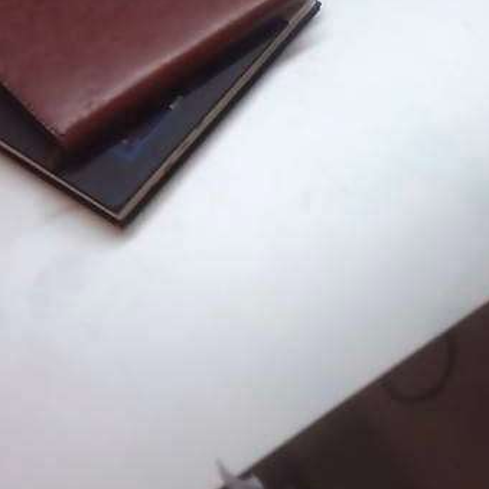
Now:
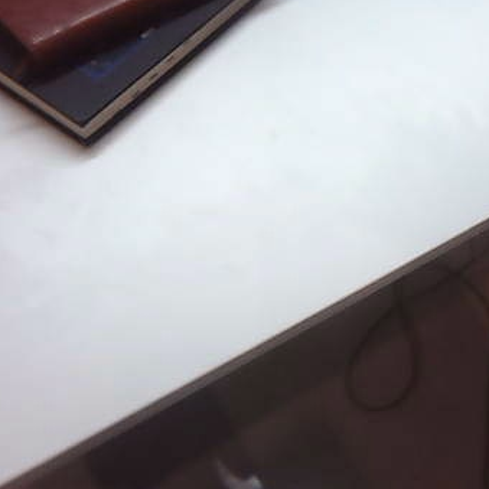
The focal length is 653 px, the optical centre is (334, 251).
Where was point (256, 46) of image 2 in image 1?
[284, 99]
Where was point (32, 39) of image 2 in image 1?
[61, 127]
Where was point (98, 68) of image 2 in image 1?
[129, 146]
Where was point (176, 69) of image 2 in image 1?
[206, 133]
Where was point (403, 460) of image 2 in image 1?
[441, 449]
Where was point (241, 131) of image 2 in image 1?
[275, 196]
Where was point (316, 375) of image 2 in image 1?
hidden
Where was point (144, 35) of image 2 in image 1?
[173, 105]
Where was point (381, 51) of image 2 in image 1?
[413, 91]
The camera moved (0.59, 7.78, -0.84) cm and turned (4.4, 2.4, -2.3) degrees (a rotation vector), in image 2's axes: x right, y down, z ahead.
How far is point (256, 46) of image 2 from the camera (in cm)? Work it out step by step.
Same point in image 1: (284, 99)
Lens distortion: small
Without the rotation = (284, 99) rotated by (-4.4, -2.4, 2.3) degrees = (262, 148)
Parallax in y = 148 − 46 = 102 px
Pixels from centre = 148 − 251 = -103 px
Depth = (focal length × move down − pixels from centre × move ahead) / parallax = (653 × 7.78 − (-103) × (-0.84)) / 102 = (5080.34 − 86.52) / 102 = 4993.82 / 102 = 49.0 cm
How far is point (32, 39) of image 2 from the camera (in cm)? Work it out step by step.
Same point in image 1: (61, 127)
Lens distortion: small
Without the rotation = (61, 127) rotated by (-4.4, -2.4, 2.3) degrees = (36, 165)
Parallax in y = 165 − 39 = 126 px
Pixels from centre = 165 − 251 = -86 px
Depth = (focal length × move down − pixels from centre × move ahead) / parallax = (653 × 7.78 − (-86) × (-0.84)) / 126 = (5080.34 − 72.24) / 126 = 5008.1 / 126 = 39.7 cm
